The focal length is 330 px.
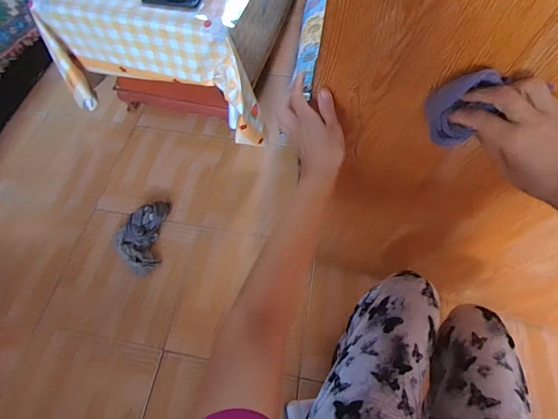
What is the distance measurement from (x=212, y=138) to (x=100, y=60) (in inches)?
17.99

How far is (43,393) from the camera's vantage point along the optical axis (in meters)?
0.907

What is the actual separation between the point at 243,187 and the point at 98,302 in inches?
23.96

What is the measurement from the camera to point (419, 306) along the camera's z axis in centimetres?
59.0

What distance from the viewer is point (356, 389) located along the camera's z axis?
21.76 inches

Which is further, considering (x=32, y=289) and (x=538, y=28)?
(x=32, y=289)

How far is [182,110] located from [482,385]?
1245mm

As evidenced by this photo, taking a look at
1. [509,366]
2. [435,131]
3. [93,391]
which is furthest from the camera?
[93,391]

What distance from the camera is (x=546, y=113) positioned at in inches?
13.93

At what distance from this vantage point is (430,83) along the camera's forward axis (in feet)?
1.420

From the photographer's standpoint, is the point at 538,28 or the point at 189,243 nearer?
the point at 538,28

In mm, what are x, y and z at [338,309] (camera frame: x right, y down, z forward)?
(181, 304, 1034)

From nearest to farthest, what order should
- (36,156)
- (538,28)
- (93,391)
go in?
(538,28)
(93,391)
(36,156)

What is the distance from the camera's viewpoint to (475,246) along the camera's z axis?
0.720 metres

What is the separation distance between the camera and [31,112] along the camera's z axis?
122.5cm

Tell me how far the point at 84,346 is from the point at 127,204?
0.468 m

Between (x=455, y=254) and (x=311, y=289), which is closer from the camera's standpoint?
(x=455, y=254)

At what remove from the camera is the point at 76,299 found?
101.1 cm

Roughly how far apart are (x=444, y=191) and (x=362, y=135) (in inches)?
7.46

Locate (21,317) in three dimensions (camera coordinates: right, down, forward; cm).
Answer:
(-75.5, 31.5, 95.7)

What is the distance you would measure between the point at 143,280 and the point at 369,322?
73.5 centimetres

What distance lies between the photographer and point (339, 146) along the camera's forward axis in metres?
0.461

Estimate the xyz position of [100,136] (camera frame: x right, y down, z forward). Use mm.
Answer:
(-709, -292, 1274)
